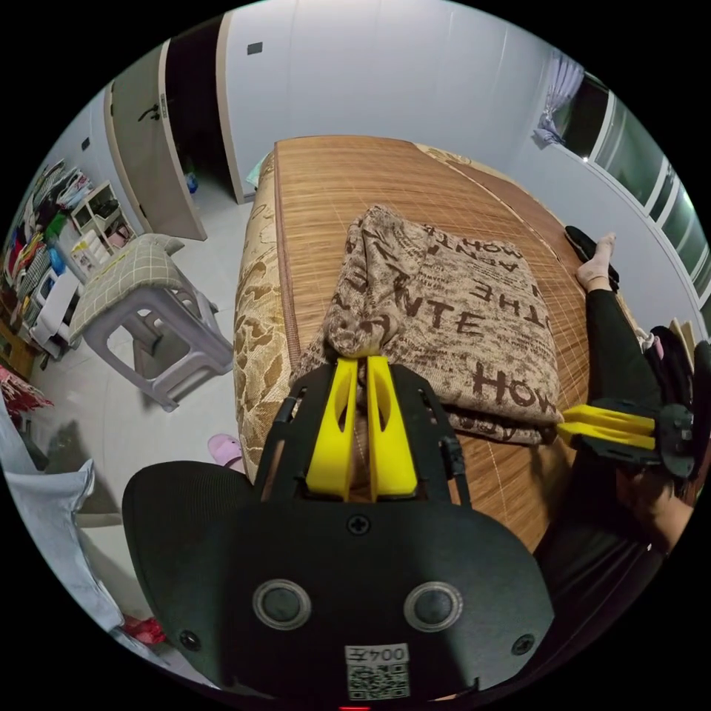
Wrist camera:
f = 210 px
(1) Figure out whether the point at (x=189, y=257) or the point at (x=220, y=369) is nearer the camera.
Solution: the point at (x=220, y=369)
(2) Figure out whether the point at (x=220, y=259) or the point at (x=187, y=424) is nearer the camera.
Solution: the point at (x=187, y=424)
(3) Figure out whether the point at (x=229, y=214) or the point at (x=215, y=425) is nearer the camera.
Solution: the point at (x=215, y=425)
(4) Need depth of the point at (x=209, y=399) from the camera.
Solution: 78.6cm
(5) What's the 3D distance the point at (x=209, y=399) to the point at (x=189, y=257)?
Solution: 122.1cm
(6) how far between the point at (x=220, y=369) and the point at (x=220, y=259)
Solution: 85.8cm
